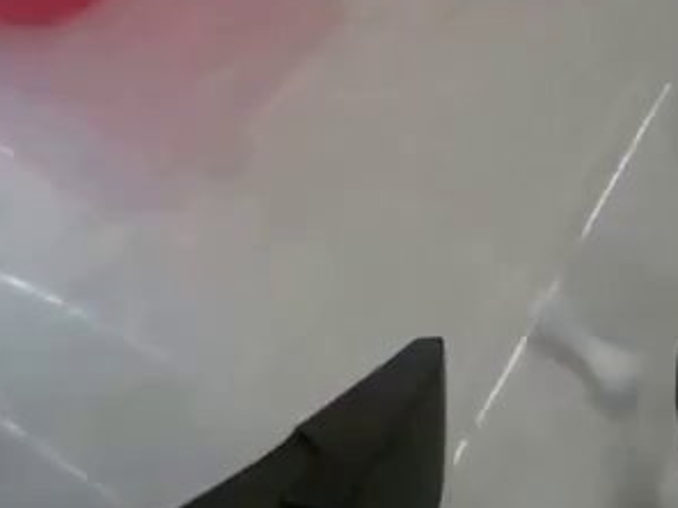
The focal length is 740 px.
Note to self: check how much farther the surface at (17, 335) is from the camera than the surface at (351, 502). Close to 94 millimeters.
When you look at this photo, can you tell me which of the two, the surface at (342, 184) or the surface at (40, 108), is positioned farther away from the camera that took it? That's the surface at (40, 108).
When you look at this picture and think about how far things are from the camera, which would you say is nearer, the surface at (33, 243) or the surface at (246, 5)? Pretty sure it's the surface at (33, 243).
